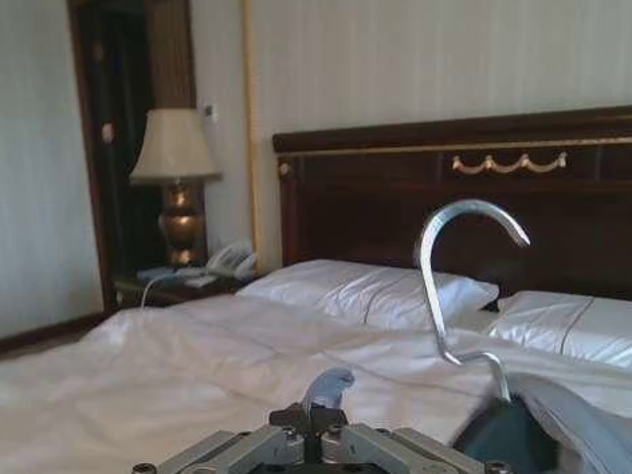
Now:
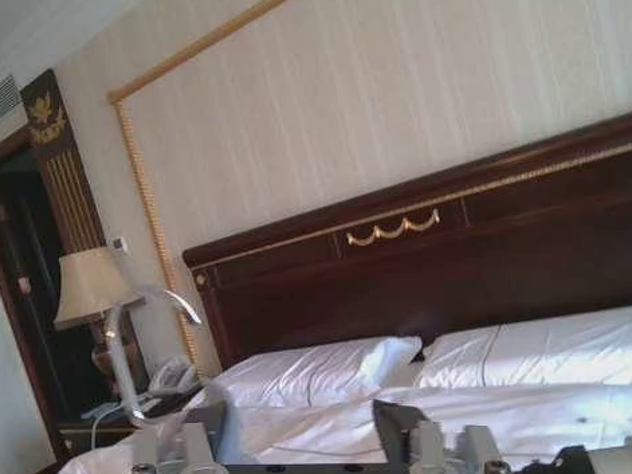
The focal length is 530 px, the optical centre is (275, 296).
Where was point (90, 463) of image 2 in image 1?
[138, 320]
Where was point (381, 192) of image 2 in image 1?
[508, 119]
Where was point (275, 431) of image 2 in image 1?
[326, 339]
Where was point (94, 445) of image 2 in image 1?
[144, 303]
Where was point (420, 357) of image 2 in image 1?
[493, 307]
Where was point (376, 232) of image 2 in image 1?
[487, 163]
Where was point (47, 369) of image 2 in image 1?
[112, 222]
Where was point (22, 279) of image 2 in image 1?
[106, 126]
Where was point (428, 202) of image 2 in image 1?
[559, 142]
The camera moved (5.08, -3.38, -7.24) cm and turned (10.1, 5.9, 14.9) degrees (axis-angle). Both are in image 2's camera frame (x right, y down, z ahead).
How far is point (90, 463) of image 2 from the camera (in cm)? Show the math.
Match in image 1: (138, 320)
Lens distortion: small
With the camera's turn undone = (138, 320) rotated by (-10.1, -5.9, -14.9) degrees = (97, 461)
Shift in x = 97 - 90 = 7 px, too small to triangulate
Depth by eye: about 158.4 cm
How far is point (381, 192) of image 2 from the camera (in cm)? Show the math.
Match in image 1: (508, 119)
Lens distortion: small
With the camera's turn undone = (508, 119) rotated by (-10.1, -5.9, -14.9) degrees = (400, 179)
Shift in x = 400 - 381 = 19 px
Pixels from centre = 400 - 275 = 125 px
Depth = (focal length * move right - pixels from centre * move ahead) / shift = (530 * 5.08 - 125 * (-7.24)) / 19 = (2692.4 - (-905)) / 19 = 3597.4 / 19 = 189.3 cm
